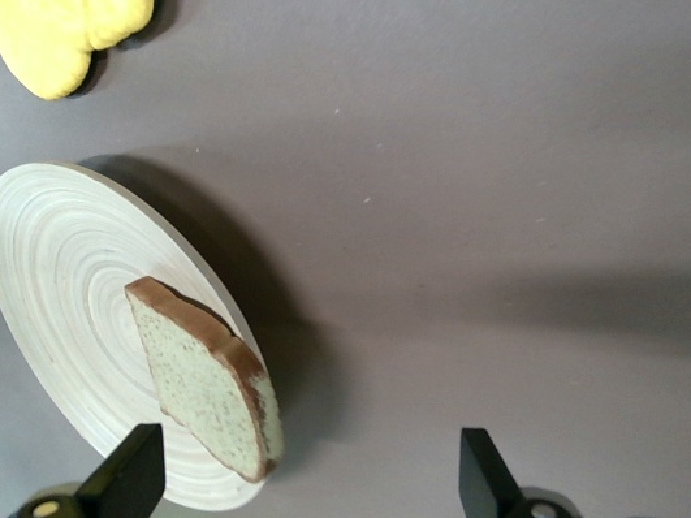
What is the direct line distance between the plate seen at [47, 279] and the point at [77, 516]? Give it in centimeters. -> The estimated distance from the point at [77, 516] to the plate seen at [47, 279] is 35.8 centimeters.
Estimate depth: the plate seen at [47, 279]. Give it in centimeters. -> The distance between the lens and the plate seen at [47, 279] is 41.0 centimeters.
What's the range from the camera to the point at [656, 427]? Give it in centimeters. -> The distance from the camera to the point at [656, 427] is 23.8 centimeters.
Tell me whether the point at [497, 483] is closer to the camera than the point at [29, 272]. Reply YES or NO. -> YES.
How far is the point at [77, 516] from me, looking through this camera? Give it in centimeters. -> The point at [77, 516] lies at roughly 10.6 centimeters from the camera.
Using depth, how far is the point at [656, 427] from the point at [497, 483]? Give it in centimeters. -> The distance from the point at [656, 427] to the point at [497, 483] is 16.9 centimeters.
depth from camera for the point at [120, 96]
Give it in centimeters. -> The point at [120, 96] appears at a camera distance of 32.1 centimeters.
